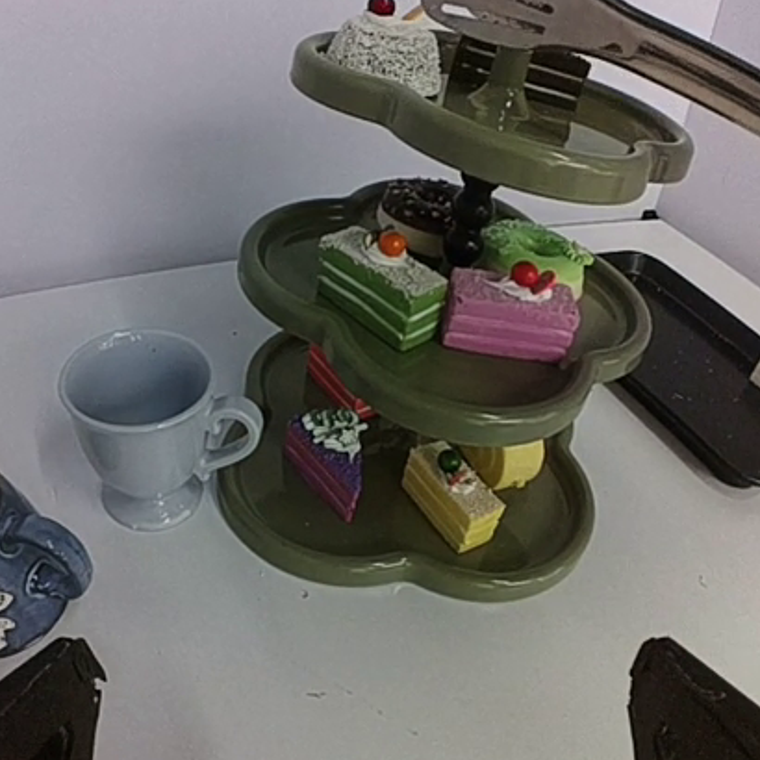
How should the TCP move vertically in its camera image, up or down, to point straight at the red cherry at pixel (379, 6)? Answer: up
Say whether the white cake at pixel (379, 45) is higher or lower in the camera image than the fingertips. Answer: higher
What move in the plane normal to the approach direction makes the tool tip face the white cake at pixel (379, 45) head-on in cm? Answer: 1 cm right / 10 cm up
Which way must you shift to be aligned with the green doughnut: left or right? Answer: right
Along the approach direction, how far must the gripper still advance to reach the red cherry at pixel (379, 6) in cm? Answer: 25 cm
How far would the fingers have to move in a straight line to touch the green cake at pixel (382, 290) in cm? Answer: 22 cm
